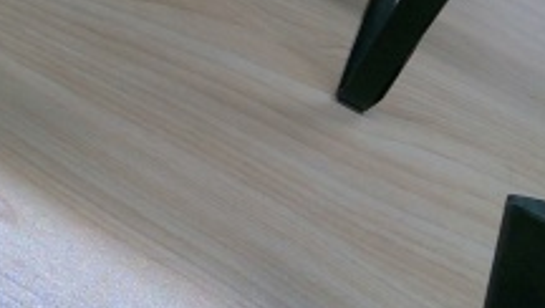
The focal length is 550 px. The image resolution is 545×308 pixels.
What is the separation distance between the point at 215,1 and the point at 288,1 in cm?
4.1

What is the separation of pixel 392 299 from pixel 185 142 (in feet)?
0.246

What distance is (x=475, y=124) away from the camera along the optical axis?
24.7 centimetres

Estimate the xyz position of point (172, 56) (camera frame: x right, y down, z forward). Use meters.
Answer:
(-0.036, -0.035, 0.195)

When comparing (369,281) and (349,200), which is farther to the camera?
(349,200)

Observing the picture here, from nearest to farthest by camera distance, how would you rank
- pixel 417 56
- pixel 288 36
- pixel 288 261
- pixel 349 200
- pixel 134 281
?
pixel 134 281, pixel 288 261, pixel 349 200, pixel 288 36, pixel 417 56

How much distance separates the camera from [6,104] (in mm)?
148

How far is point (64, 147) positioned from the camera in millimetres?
147

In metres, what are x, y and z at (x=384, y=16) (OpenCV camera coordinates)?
(0.052, -0.065, 0.276)

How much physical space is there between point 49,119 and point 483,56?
0.750 ft

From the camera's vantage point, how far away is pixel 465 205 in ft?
0.670

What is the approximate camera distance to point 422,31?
0.191 meters

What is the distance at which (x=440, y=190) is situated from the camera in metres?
0.204

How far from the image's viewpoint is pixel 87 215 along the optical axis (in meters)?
0.135

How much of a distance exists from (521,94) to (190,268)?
210 mm

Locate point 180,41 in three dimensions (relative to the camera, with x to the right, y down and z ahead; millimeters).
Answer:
(-35, -42, 203)

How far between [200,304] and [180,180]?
1.54 inches

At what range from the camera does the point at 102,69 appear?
175 millimetres

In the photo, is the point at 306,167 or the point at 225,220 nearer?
the point at 225,220

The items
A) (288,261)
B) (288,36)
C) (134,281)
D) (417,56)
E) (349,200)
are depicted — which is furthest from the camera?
(417,56)

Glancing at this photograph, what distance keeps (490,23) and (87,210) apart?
0.907ft

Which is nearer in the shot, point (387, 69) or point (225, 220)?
point (225, 220)

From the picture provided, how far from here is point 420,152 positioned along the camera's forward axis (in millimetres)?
215
